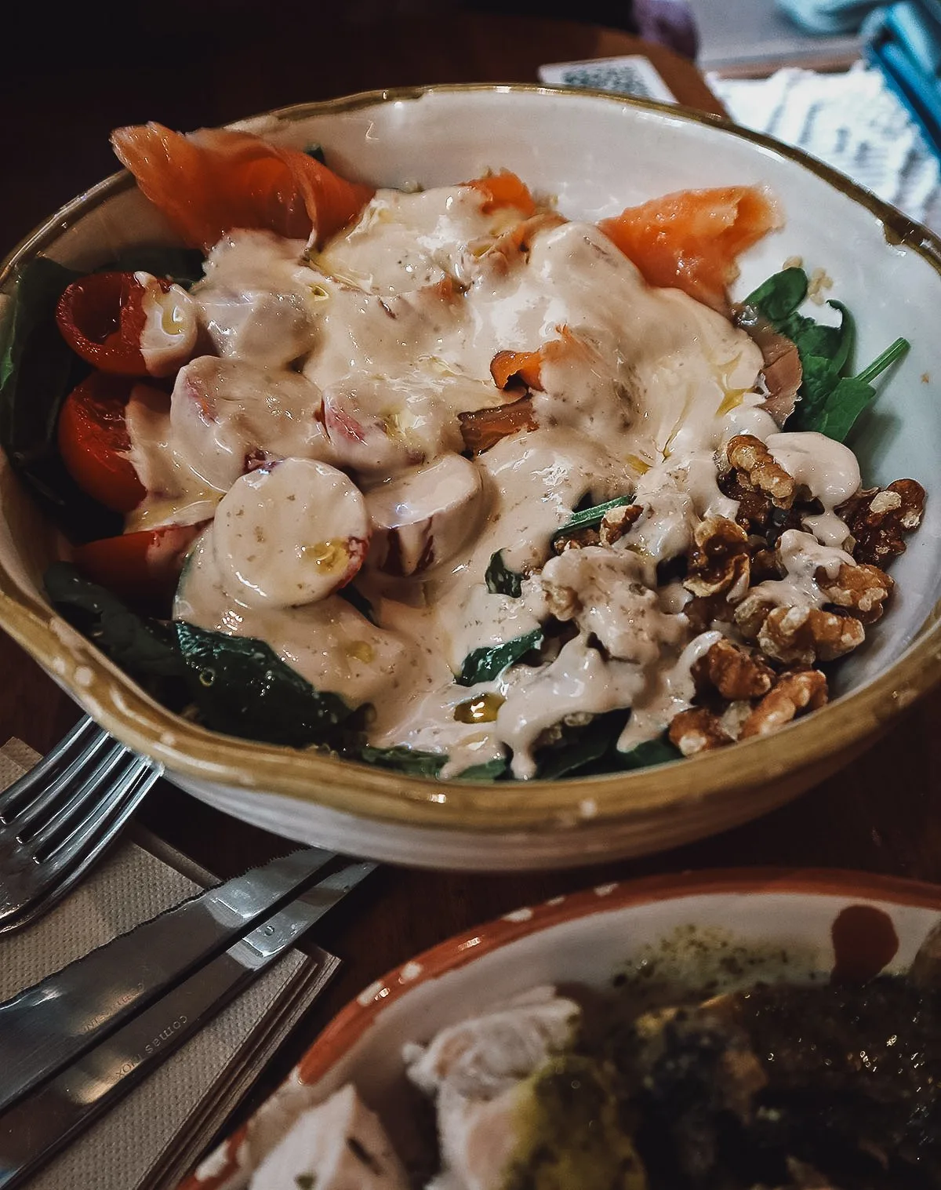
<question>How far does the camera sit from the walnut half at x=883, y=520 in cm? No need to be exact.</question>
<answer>23</answer>
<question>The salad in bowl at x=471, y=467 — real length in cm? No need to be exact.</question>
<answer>19</answer>
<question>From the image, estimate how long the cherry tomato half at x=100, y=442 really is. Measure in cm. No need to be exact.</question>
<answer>3</answer>
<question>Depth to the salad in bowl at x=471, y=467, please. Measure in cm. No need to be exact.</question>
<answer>24</answer>
